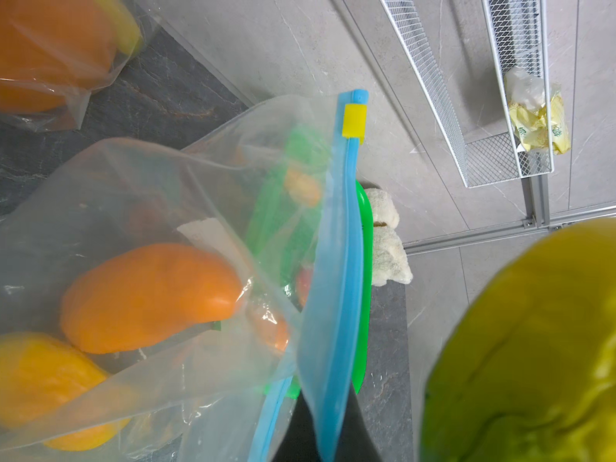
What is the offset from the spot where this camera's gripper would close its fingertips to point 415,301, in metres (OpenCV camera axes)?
(0.371, 0.180, 0.785)

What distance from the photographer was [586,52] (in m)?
0.347

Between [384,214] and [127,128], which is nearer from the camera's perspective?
[127,128]

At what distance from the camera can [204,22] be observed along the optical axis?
0.397 m

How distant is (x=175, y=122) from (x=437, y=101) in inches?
14.37

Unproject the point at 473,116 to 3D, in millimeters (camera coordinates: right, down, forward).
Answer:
(321, -207, 469)

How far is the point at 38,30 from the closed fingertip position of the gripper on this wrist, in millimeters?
299

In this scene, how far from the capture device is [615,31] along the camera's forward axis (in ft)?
1.053

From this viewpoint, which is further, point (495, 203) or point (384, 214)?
point (495, 203)

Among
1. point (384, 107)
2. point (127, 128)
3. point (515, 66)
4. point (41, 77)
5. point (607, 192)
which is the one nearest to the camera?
point (41, 77)

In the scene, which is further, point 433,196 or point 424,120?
point 433,196

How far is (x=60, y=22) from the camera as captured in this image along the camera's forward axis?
0.216 metres

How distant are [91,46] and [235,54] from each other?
0.243 metres

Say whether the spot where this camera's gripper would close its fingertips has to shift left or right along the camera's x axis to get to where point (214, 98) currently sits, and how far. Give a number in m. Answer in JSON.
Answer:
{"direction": "left", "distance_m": 0.157}

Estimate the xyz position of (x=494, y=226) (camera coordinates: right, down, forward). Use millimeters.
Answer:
(597, -13, 784)

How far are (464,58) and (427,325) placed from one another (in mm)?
725

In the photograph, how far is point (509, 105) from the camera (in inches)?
13.28

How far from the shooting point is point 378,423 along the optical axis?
1.925 feet

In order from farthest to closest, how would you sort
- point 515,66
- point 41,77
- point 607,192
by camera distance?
point 607,192
point 515,66
point 41,77

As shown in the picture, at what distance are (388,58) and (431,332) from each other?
0.757 meters

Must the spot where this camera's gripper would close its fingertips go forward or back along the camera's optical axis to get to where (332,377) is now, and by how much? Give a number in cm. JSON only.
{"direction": "back", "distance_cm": 1.9}

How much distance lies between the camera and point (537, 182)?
0.565 meters

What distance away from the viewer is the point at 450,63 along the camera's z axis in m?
0.394

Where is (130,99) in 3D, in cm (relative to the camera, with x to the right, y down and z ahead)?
(-21.6, -15.2, 32.7)

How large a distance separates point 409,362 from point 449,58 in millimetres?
799

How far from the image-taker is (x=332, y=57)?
0.413 metres

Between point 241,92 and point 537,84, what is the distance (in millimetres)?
453
